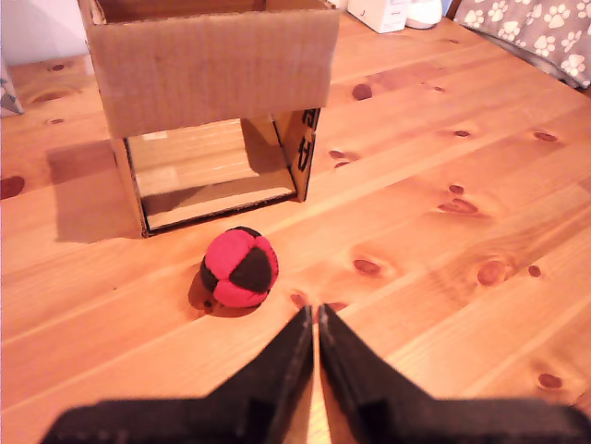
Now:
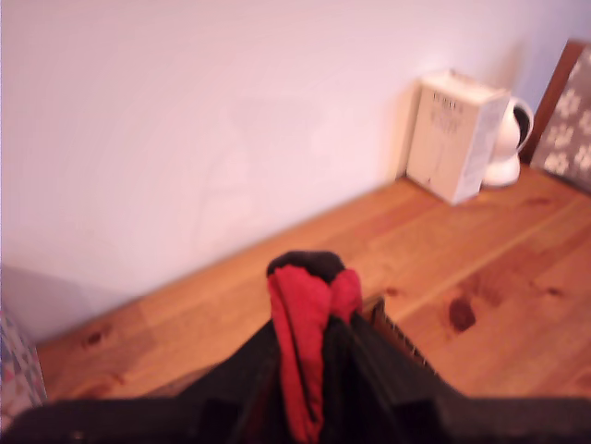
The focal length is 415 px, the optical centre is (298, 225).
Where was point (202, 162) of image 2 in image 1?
out of view
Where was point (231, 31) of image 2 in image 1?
out of view
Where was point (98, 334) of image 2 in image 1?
[61, 65]
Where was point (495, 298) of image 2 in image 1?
[391, 86]
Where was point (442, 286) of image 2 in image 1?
[353, 75]
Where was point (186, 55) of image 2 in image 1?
out of view
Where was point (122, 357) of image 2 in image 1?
[81, 80]
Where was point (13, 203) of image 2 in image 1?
out of view
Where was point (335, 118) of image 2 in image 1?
out of view
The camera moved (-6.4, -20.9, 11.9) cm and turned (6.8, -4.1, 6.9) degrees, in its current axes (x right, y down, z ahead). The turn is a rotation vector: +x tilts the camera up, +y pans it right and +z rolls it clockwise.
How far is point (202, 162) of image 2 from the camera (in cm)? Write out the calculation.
Same point in image 1: out of view, so can't triangulate
Depth ≈ 40.9 cm
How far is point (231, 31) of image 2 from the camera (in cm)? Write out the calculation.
Same point in image 1: out of view, so can't triangulate
Depth ≈ 35.0 cm
